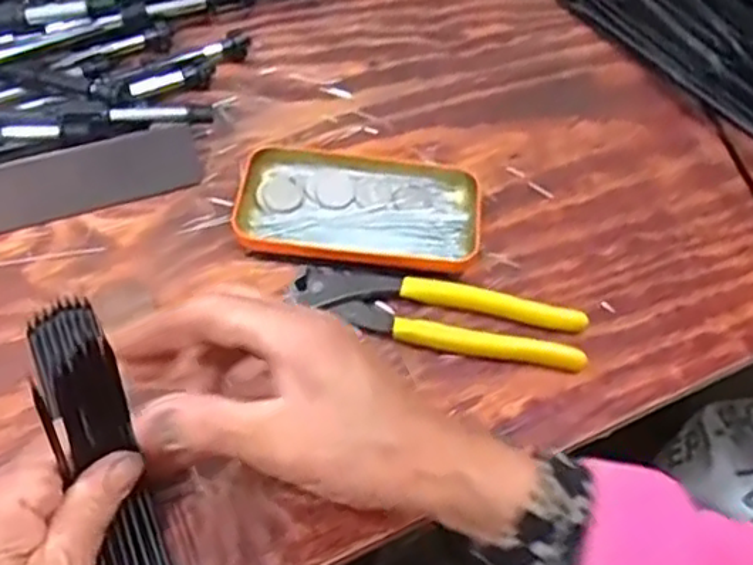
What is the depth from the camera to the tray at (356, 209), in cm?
48.8
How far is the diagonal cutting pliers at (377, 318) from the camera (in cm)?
45.0
